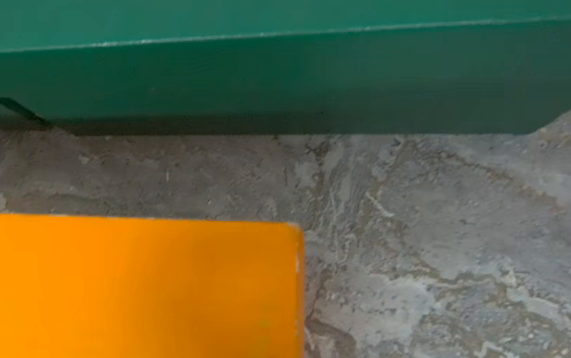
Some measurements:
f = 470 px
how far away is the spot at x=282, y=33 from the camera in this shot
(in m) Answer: 0.148 m
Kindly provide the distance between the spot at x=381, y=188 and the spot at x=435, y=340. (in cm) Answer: 7.3 cm
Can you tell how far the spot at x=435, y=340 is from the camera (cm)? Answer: 24.3 cm
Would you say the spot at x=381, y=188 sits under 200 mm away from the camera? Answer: nope
